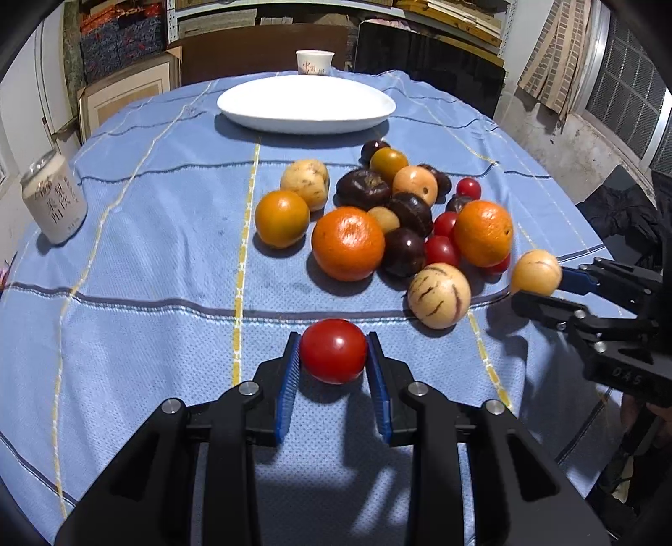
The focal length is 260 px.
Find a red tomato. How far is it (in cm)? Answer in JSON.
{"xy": [332, 347], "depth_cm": 10.4}
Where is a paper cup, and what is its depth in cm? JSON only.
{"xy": [313, 61], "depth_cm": 35.3}
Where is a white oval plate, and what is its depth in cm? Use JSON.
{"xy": [290, 105], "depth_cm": 33.3}
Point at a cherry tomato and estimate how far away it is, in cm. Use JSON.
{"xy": [467, 186], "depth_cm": 22.8}
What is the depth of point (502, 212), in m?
0.146
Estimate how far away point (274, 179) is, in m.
0.225
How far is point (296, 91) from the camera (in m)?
0.369
